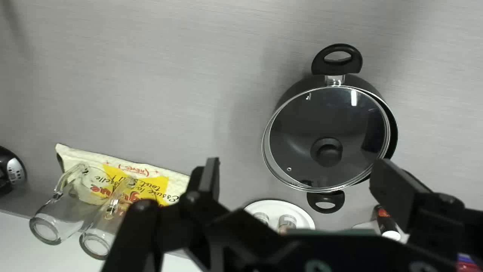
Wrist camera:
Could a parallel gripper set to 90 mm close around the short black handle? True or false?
true
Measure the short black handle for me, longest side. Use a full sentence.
In the real world, the longest dimension of the short black handle is about 80 mm.
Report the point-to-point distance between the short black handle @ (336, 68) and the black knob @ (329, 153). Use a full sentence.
The 3D distance between the short black handle and the black knob comes to 152 mm.
